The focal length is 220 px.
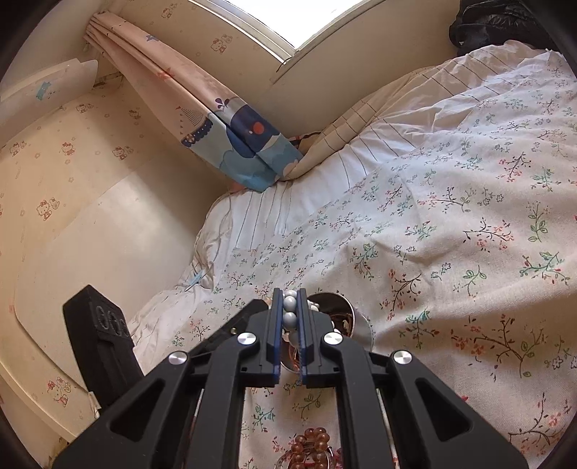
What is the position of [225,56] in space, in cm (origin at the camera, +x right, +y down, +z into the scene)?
(-32.7, -94.8, 80.2)

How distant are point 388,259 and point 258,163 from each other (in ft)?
2.693

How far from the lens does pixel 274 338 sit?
0.264 ft

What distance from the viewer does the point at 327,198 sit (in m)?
0.576

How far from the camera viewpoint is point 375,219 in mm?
332

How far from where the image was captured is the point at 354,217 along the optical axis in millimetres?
398

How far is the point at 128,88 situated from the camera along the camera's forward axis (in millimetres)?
921

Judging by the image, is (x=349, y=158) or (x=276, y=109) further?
(x=276, y=109)

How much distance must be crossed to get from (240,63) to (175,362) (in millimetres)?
1218

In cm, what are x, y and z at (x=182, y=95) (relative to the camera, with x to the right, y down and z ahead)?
(-50.1, -68.7, 77.7)

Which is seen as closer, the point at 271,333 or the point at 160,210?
the point at 271,333

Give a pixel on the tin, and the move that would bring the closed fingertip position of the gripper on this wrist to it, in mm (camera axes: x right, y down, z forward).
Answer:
(342, 318), offset (59, 50, 109)

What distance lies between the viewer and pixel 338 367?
0.219ft

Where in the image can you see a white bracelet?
(290, 318)

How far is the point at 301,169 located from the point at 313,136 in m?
0.195

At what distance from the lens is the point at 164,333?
0.467 meters

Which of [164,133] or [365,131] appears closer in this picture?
[365,131]

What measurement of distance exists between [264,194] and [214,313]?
21.04 inches

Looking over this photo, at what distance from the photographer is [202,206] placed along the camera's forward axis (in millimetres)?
1136
